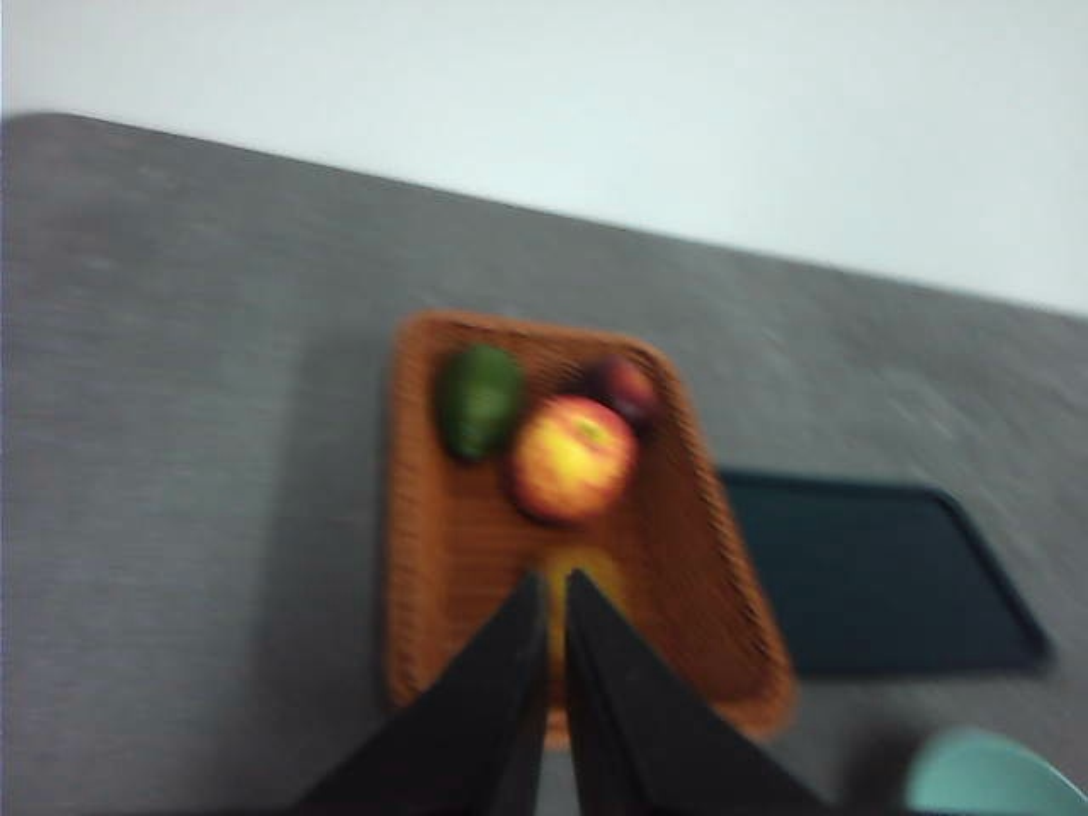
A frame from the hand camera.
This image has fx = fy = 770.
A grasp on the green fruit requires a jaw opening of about 5.2 cm.
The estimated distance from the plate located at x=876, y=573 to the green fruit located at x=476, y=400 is 30.7 cm.
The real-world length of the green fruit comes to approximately 7.4 cm.
